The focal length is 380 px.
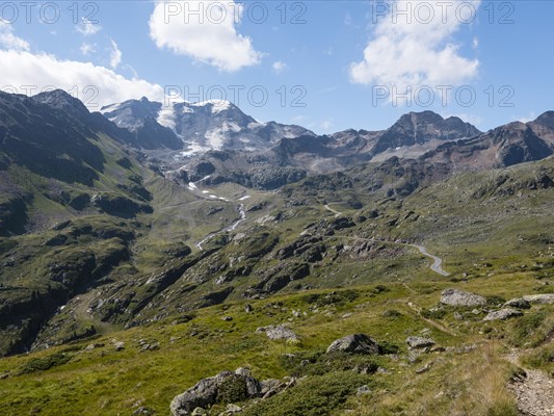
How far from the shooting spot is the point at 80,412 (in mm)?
33027

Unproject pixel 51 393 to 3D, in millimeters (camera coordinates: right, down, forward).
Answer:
(-21691, 17876, 36303)

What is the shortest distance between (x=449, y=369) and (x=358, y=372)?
806cm

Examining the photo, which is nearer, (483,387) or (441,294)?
(483,387)

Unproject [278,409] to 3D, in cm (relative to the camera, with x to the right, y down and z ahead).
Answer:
(5, 1261, 2403)

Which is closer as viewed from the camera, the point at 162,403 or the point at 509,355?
the point at 509,355

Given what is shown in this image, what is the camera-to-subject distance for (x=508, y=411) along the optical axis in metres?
15.8

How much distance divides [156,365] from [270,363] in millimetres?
12497

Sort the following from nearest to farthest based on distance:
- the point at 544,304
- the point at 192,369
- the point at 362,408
the point at 362,408
the point at 192,369
the point at 544,304

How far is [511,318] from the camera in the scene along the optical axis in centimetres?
4634

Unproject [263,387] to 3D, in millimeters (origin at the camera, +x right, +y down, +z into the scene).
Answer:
(-1112, 14551, 31073)

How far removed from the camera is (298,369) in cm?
3631

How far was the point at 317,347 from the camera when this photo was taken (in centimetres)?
4811

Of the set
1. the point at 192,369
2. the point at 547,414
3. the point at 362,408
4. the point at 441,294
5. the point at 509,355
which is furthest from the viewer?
the point at 441,294

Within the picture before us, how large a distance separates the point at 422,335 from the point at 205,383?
3156 centimetres

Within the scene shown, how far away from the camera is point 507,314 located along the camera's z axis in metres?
48.1

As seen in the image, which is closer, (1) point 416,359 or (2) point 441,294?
(1) point 416,359

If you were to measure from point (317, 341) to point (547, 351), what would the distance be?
33712mm

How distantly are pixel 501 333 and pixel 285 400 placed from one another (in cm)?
2140

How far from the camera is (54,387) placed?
37603mm

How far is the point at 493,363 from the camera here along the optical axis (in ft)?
68.3

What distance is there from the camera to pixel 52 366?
61.2 m

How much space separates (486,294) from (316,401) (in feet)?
208
